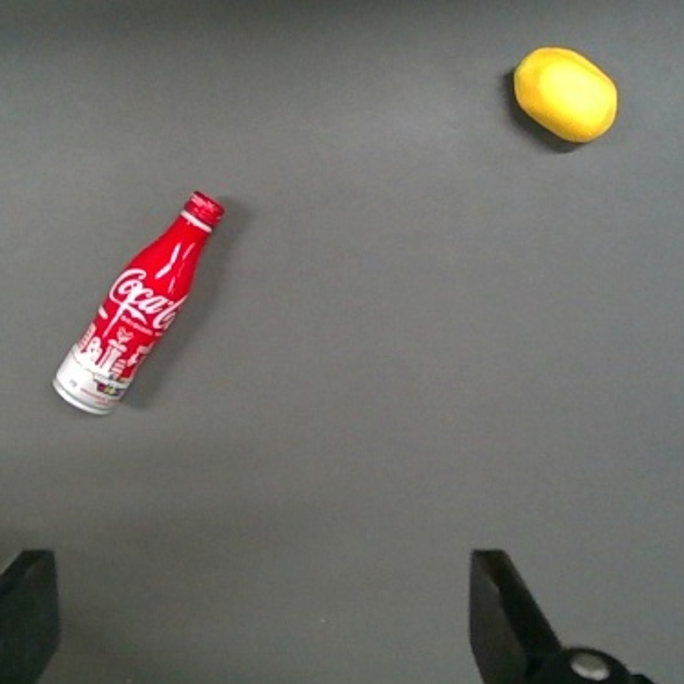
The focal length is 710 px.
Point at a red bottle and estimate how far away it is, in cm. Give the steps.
Pixel: (148, 294)
Endpoints: (75, 404), (211, 199)
Apparent size = √((211 − 75)² + (404 − 199)²) = 246 px
Actual size ≈ 19.6 cm
Depth = focal length × actual size / apparent size = 710 × 19.6 / 246 = 56.6 cm
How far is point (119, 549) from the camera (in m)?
0.599
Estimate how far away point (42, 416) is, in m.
0.584
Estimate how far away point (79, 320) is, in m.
0.573
